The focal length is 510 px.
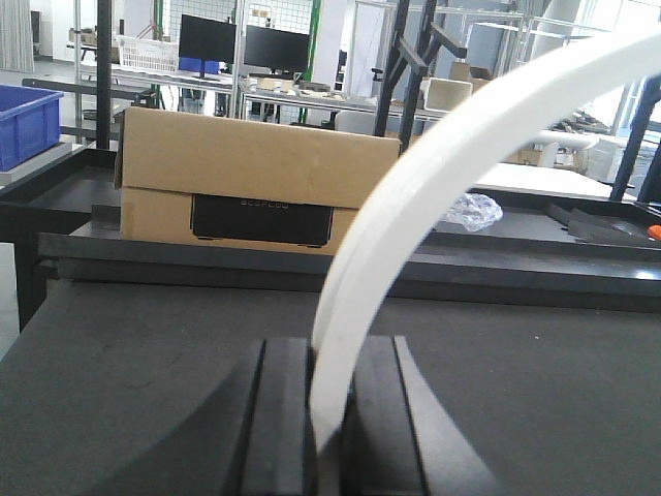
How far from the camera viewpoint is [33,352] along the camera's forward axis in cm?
67.7

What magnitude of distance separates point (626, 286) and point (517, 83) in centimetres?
113.4

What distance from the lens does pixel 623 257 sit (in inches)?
50.76

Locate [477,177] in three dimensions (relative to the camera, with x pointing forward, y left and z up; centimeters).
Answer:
(8.2, -2.6, 0.8)

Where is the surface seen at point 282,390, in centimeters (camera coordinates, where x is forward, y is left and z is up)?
(8.6, 0.6, -2.8)

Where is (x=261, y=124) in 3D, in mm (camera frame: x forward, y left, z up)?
(818, 89, 161)

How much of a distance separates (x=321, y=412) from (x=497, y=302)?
987 millimetres

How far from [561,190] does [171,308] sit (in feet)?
6.796

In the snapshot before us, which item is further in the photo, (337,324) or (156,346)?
(156,346)

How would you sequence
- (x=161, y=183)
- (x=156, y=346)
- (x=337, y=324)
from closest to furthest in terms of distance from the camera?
(x=337, y=324)
(x=156, y=346)
(x=161, y=183)

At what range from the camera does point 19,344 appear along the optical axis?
0.676 metres

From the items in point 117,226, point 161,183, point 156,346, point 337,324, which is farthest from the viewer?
point 117,226

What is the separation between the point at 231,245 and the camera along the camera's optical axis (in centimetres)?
89.2

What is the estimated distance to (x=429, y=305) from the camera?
0.962 metres

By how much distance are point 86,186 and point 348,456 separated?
150.0 cm

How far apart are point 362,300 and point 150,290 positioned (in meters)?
0.843

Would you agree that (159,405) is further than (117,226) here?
No

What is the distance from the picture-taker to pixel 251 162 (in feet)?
2.816

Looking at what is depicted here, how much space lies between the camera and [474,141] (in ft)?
0.262

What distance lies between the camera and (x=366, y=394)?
0.282 feet

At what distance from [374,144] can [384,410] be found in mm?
823

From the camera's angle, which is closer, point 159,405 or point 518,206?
point 159,405

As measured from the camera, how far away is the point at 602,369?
836 millimetres
